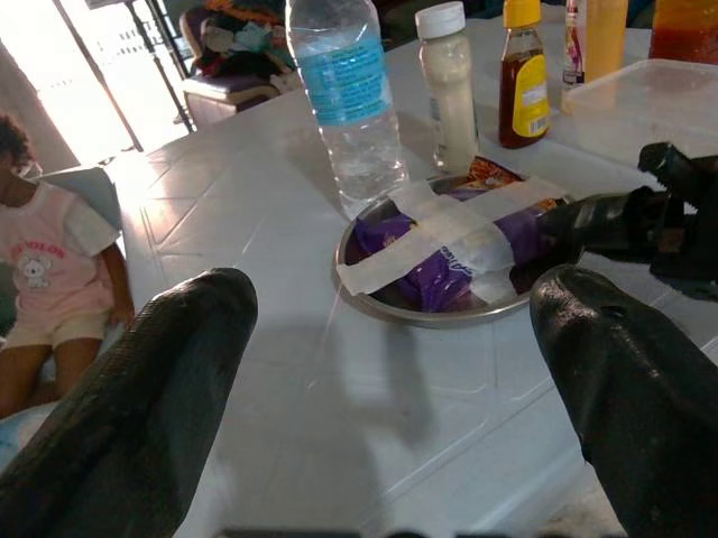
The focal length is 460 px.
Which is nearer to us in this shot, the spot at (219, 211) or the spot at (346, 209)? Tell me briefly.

The spot at (346, 209).

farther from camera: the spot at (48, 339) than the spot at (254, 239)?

yes

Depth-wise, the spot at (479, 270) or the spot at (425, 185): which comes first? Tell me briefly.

The spot at (479, 270) is nearer.

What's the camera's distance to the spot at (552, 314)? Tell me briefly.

Somewhere near 0.090 m.

